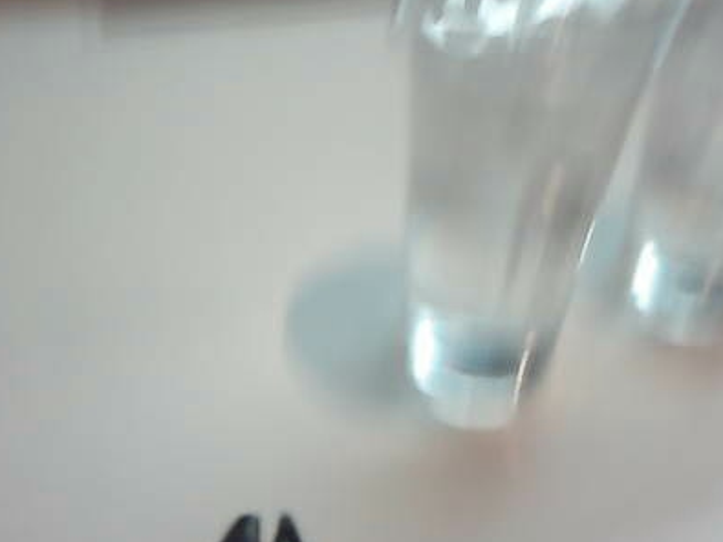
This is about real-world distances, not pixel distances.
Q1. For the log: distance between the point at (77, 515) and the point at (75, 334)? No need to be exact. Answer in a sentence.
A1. The distance separating the point at (77, 515) and the point at (75, 334) is roughly 9 cm.

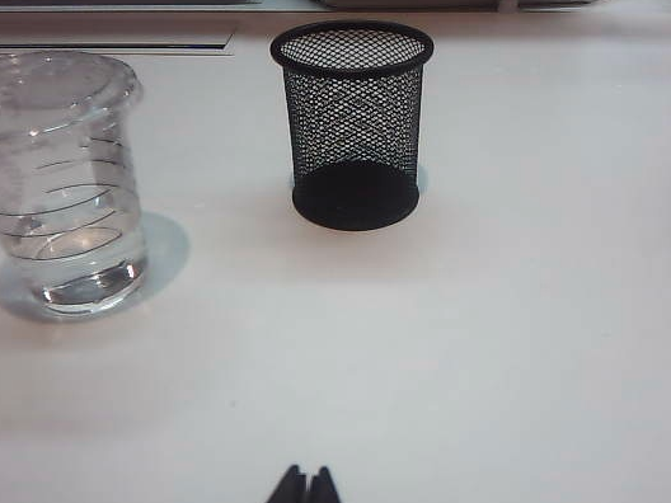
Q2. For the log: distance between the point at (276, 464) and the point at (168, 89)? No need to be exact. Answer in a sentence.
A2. The distance separating the point at (276, 464) and the point at (168, 89) is roughly 40 cm.

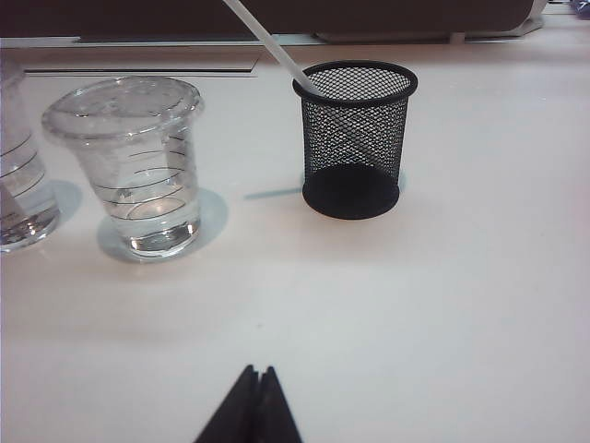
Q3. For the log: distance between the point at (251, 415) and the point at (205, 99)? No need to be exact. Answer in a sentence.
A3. The distance separating the point at (251, 415) and the point at (205, 99) is roughly 51 cm.

